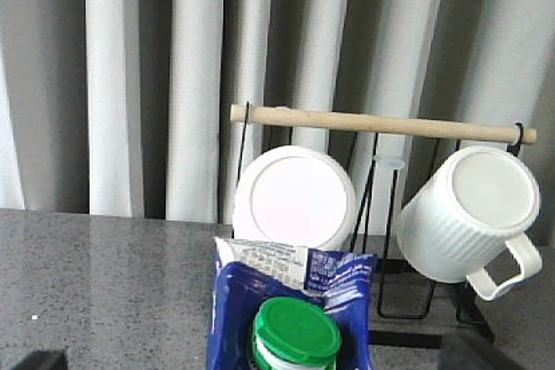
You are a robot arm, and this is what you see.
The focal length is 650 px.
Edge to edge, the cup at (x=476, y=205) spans 3.9 inches.
